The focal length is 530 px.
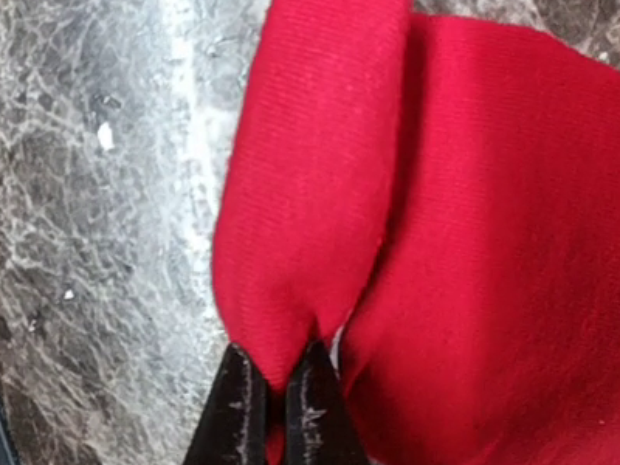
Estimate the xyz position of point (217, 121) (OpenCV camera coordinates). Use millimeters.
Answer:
(-16, -19, 90)

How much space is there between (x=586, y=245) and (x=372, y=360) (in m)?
0.040

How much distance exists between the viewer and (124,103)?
91mm

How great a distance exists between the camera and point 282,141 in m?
0.070

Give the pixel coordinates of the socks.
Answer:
(535, 276)

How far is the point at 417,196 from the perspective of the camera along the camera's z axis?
8.1 centimetres

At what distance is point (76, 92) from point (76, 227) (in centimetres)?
2.6

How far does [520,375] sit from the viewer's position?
3.34 inches

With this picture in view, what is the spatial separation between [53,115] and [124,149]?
0.057 feet

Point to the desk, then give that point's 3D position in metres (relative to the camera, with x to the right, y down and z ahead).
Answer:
(87,120), at (-0.042, -0.021, 0.093)

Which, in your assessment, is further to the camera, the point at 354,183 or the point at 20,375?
the point at 20,375

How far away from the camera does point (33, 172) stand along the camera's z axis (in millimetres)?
96

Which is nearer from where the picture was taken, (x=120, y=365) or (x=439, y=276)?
(x=439, y=276)

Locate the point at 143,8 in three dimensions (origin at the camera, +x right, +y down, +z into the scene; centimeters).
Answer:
(-3.0, -4.0, 8.7)

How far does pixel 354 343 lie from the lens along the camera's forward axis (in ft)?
0.286

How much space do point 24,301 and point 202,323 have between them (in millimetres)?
41

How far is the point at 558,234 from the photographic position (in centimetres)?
8.0

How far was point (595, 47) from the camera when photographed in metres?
0.080
